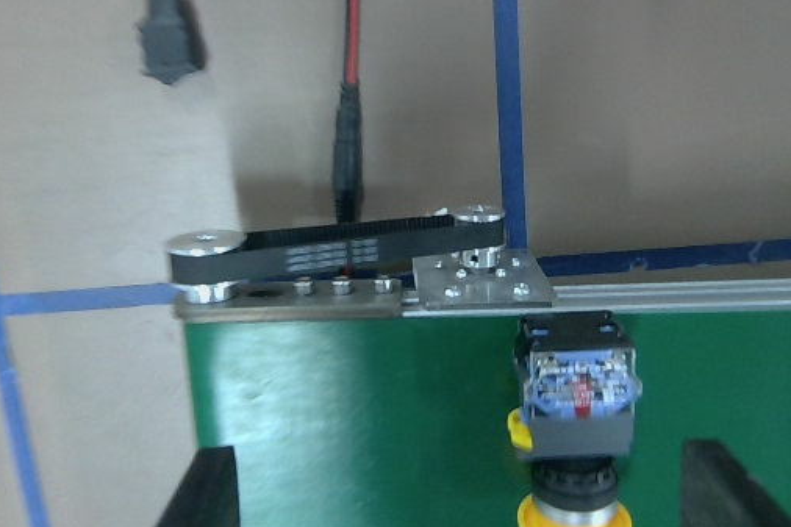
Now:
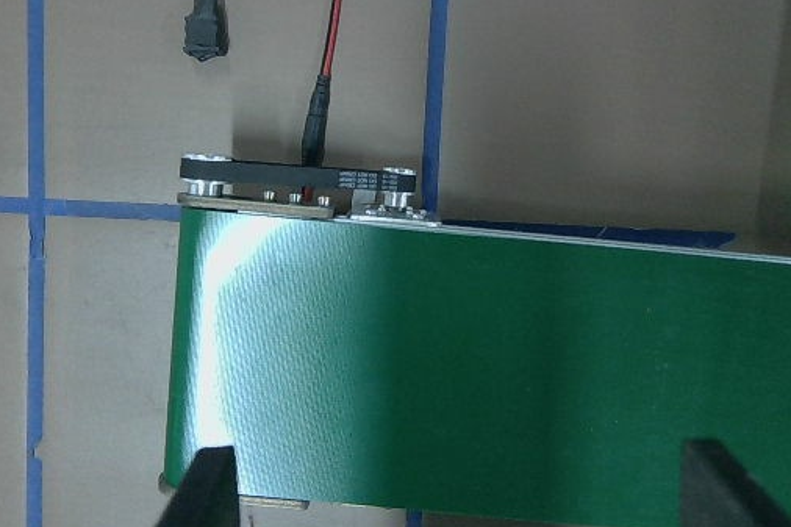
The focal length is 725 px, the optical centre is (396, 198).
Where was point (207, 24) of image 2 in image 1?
[170, 31]
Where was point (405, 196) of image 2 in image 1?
[492, 252]
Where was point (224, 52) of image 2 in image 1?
[201, 66]
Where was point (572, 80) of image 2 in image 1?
[707, 38]
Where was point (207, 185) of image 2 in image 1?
[212, 289]
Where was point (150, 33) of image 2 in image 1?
[93, 53]
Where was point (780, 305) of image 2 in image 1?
out of view
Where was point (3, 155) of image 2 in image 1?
out of view
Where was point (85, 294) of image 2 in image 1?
[76, 408]
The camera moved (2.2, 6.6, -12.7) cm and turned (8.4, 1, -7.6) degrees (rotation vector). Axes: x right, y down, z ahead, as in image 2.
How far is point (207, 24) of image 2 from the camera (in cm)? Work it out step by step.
Same point in image 1: (170, 31)
Lens distortion: small
With the camera's turn undone = (170, 31) rotated by (-8.4, -1, 7.6) degrees = (179, 111)
Shift in y = 111 - 24 = 87 px
Pixels from centre = 111 - 198 = -87 px
Depth = (focal length * move down - pixels from centre * move ahead) / shift = (725 * 6.6 - (-87) * (-12.7)) / 87 = (4785 - 1104.9) / 87 = 3680.1 / 87 = 42.3 cm
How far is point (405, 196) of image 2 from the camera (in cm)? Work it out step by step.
Same point in image 1: (492, 252)
Lens distortion: small
With the camera's turn undone = (492, 252) rotated by (-8.4, -1, 7.6) degrees = (466, 372)
Shift in y = 372 - 196 = 176 px
Pixels from centre = 372 - 198 = 174 px
Depth = (focal length * move down - pixels from centre * move ahead) / shift = (725 * 6.6 - 174 * (-12.7)) / 176 = (4785 - (-2209.8)) / 176 = 6994.8 / 176 = 39.7 cm
